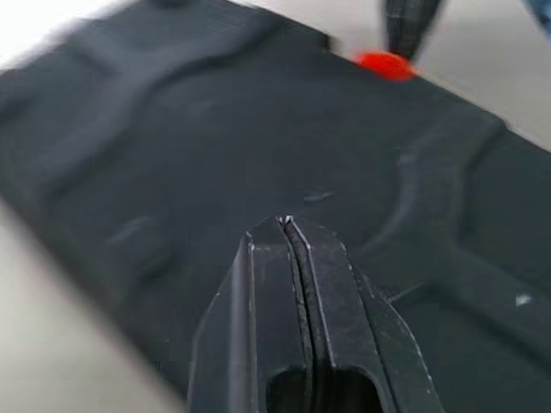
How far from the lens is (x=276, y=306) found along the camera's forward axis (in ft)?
0.21

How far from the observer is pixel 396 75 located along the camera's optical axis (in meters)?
0.20

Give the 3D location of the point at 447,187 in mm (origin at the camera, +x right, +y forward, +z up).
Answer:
(55, 158, 6)

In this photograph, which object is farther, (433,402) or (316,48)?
(316,48)

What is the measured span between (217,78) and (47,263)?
0.318 feet

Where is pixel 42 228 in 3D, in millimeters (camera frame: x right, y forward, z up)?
(-86, 171, -8)

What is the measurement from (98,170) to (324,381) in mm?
133

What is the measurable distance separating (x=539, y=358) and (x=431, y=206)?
0.05 meters

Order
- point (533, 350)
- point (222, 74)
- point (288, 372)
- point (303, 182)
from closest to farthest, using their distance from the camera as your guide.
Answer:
point (288, 372)
point (533, 350)
point (303, 182)
point (222, 74)

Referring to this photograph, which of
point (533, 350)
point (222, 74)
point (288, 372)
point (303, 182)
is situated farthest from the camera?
point (222, 74)

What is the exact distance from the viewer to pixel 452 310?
5.28 inches

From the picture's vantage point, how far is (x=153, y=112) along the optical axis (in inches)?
6.98

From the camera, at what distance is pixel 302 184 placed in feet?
0.50

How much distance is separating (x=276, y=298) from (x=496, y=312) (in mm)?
94

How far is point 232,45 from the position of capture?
20.0 cm

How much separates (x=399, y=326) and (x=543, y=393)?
0.08 metres

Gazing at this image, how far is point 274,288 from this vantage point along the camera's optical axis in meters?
0.07

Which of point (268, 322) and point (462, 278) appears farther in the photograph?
point (462, 278)

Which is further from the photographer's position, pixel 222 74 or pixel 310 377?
pixel 222 74

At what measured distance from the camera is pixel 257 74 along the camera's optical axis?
0.630 feet

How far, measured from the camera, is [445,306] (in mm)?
134

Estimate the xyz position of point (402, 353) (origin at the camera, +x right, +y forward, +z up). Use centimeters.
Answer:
(1.6, 6.2, -1.9)
